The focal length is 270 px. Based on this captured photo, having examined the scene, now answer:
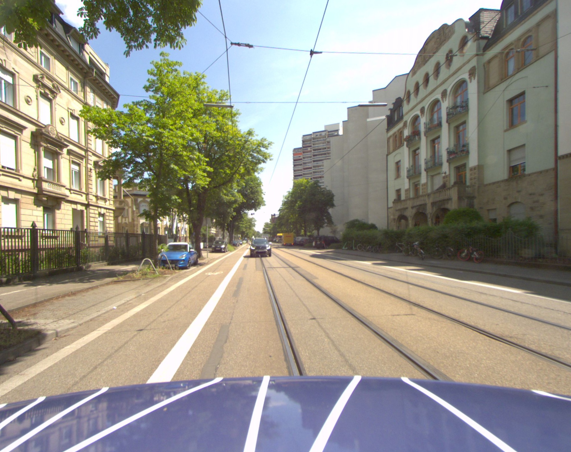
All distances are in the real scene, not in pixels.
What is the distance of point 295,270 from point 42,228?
1754 centimetres

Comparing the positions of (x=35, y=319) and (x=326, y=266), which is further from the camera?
(x=326, y=266)

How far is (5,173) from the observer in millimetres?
14649

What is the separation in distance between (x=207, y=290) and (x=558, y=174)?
20.5 meters

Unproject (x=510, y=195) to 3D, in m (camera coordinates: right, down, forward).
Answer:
(15.26, -2.02, 19.75)

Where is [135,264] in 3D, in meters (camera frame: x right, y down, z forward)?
(-9.80, 2.50, 16.71)

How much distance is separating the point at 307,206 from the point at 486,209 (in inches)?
1362

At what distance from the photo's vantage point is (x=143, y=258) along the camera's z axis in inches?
769

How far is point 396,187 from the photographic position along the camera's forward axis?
34.8 m

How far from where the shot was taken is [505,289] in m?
8.45

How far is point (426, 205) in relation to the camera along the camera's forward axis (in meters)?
25.4

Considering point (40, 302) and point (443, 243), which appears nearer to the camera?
point (40, 302)

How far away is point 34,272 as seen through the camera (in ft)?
31.7

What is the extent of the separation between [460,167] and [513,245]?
10370 millimetres

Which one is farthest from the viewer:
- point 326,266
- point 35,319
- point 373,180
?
point 373,180

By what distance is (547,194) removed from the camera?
17381mm

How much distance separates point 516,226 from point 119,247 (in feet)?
77.4

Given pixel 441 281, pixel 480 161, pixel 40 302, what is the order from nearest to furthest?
pixel 40 302, pixel 441 281, pixel 480 161

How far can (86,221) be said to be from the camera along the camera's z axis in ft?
71.9

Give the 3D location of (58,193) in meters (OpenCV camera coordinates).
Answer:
(-16.28, -2.31, 18.24)

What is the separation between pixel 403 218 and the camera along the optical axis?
30988 millimetres

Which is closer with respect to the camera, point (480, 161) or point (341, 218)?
point (480, 161)

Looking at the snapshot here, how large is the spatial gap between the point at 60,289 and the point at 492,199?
2634 centimetres
